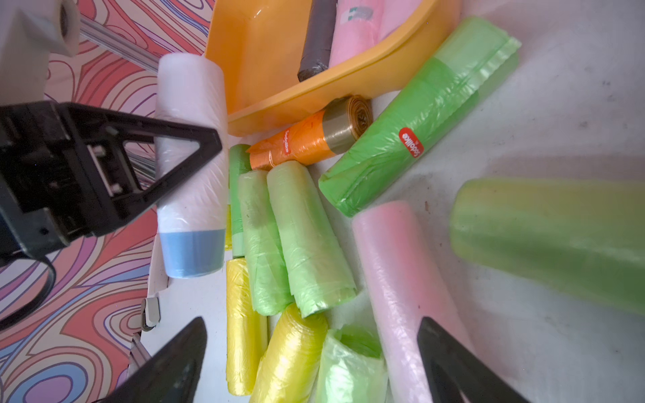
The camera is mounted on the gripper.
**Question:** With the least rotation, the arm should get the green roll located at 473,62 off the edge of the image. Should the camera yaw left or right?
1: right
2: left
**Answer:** 2: left

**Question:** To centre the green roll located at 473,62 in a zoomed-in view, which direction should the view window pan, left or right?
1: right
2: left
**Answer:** 1: right

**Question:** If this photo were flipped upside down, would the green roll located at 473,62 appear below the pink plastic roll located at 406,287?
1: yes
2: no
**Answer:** 1: yes

